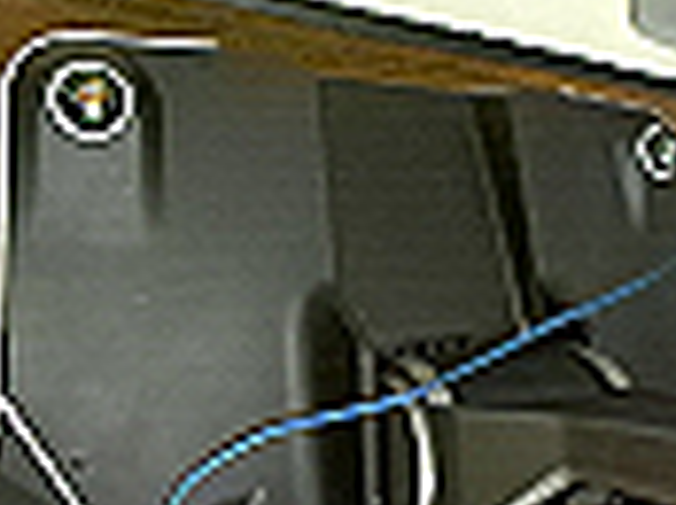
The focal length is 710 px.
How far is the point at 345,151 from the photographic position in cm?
59.9

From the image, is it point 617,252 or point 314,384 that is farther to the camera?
point 617,252

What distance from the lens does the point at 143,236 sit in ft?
1.573

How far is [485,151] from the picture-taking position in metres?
0.660

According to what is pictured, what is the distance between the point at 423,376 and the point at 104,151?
0.260 m

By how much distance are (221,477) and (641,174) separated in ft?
1.612

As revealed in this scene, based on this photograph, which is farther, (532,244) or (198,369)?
(532,244)

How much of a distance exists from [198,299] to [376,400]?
0.139m

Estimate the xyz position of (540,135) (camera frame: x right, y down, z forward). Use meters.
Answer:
(0.187, -0.108, 0.644)

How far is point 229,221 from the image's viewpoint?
0.504m

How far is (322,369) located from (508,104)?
1.026 feet

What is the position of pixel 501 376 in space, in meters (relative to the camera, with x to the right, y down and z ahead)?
(0.110, 0.084, 0.476)

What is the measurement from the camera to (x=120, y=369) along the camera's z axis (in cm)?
45.6

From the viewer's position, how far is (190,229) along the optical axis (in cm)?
49.2

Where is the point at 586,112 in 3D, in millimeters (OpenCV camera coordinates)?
(242, -136, 674)

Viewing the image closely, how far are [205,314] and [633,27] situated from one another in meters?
0.884

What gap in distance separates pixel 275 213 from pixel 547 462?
256 mm

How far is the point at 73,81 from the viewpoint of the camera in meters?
0.471

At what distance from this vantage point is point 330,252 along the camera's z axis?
526 millimetres

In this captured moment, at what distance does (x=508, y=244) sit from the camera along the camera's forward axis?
2.074ft
